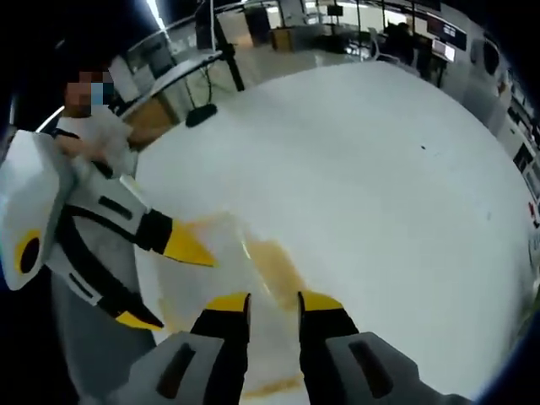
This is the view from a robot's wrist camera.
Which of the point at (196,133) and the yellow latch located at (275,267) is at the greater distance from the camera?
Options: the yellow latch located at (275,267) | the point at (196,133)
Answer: the point at (196,133)
